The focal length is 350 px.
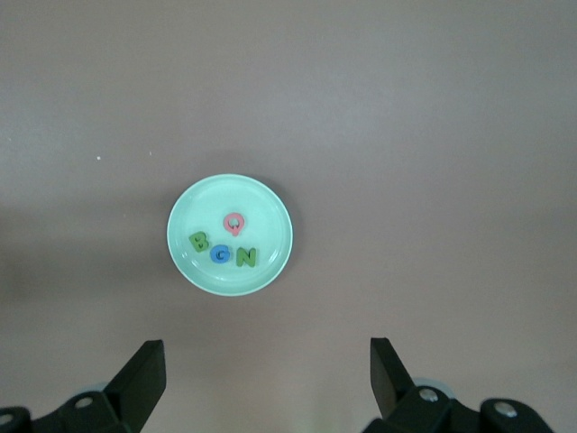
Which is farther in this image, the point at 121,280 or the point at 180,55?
the point at 121,280

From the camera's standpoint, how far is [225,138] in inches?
21.58

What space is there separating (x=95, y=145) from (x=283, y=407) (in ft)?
1.83

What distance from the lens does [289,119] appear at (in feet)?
1.79

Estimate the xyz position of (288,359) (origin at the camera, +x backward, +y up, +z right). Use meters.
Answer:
(-0.626, -0.255, -0.003)

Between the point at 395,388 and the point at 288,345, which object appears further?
the point at 288,345

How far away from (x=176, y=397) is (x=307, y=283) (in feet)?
1.05

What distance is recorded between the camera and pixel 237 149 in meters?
0.55

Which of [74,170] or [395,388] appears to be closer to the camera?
[395,388]

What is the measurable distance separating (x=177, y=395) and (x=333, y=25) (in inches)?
26.69

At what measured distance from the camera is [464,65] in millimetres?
543

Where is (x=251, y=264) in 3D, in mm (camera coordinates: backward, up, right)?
(-582, -78, -64)

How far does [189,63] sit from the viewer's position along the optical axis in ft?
1.72

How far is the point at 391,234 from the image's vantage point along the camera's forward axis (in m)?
0.59

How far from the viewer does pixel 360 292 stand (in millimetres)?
609

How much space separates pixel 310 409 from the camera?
649 mm

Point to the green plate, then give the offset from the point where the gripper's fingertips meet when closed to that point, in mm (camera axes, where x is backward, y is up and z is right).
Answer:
(200, 213), offset (-400, 67, -134)

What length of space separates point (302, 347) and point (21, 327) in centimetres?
48.5
